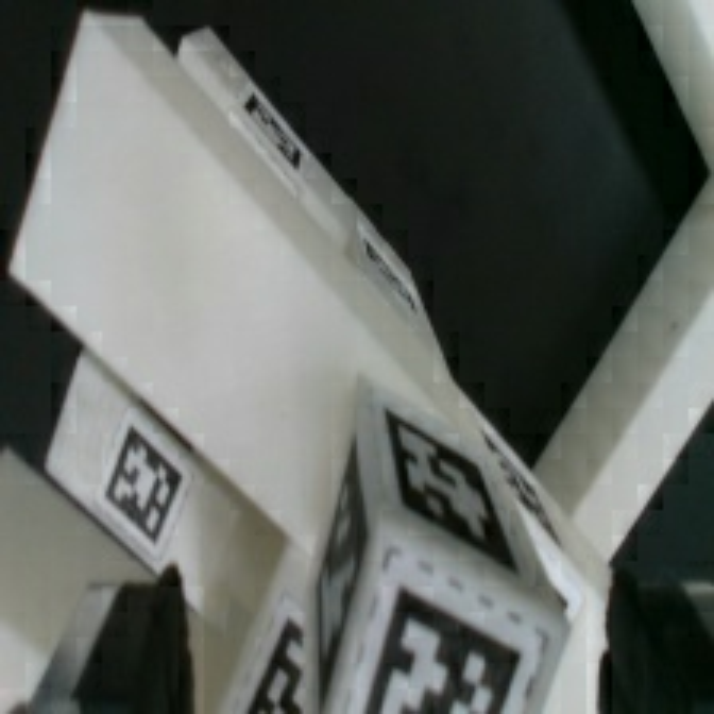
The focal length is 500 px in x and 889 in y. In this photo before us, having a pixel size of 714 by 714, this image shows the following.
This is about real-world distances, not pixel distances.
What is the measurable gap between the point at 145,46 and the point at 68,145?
1.8cm

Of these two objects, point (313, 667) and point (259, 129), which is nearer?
point (313, 667)

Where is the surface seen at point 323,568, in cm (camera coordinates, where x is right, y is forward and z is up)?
(-0.7, 9.5, -2.3)

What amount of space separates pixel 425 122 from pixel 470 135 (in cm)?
1.8

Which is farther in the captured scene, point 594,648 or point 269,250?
point 594,648

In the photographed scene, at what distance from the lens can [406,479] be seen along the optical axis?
79 millimetres

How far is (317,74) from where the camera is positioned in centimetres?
18.5

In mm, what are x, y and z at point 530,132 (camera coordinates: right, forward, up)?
(65, 195, 48)

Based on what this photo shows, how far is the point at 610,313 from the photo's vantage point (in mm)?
211

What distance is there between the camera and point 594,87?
194mm

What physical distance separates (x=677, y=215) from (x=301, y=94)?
0.504ft

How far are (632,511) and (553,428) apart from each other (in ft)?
0.120

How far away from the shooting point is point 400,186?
19.5cm

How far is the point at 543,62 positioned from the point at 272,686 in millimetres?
157

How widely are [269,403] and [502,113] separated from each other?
130mm

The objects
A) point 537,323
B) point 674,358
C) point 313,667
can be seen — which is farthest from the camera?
point 537,323

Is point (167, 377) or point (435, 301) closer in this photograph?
point (167, 377)

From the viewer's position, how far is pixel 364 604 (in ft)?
0.230

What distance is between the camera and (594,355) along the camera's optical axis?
21.4 cm

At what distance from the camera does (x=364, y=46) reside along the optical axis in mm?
184

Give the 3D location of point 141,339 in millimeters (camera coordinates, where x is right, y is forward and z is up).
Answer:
(-42, 96, 1)

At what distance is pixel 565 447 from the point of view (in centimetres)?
21.2

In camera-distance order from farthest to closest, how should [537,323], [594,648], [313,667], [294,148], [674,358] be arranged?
[537,323]
[674,358]
[294,148]
[594,648]
[313,667]
